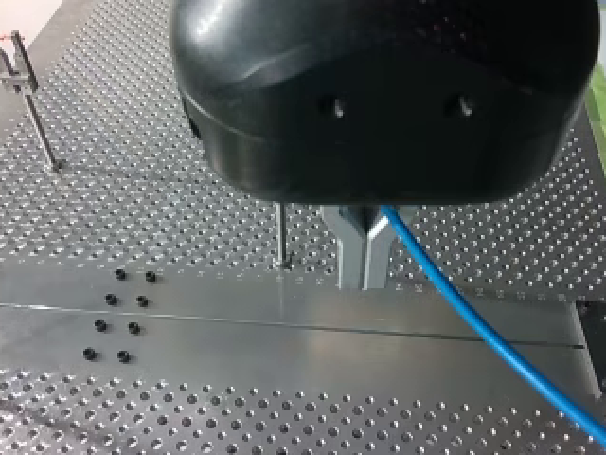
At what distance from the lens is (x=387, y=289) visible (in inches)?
22.37

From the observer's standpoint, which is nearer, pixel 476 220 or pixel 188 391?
pixel 188 391

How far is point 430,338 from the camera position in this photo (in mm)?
530

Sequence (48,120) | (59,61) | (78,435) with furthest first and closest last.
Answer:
(59,61) > (48,120) > (78,435)

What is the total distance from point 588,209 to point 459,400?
300 millimetres

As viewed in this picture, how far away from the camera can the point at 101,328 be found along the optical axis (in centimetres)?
53.4

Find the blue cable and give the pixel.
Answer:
[489, 332]

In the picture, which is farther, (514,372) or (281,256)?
(281,256)

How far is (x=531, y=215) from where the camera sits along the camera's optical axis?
2.101ft

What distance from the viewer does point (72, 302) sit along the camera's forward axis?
0.555 m

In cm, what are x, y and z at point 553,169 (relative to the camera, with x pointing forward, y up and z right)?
(69.6, 7.0, 30.5)

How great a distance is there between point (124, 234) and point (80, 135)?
0.611ft

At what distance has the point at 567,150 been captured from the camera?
2.359 feet

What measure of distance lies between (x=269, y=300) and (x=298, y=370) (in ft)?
0.266

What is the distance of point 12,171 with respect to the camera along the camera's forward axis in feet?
2.232

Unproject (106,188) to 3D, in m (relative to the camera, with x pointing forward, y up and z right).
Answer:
(0.663, 0.044, -0.222)

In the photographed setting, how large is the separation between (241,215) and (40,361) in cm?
24.4

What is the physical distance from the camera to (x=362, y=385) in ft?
1.630
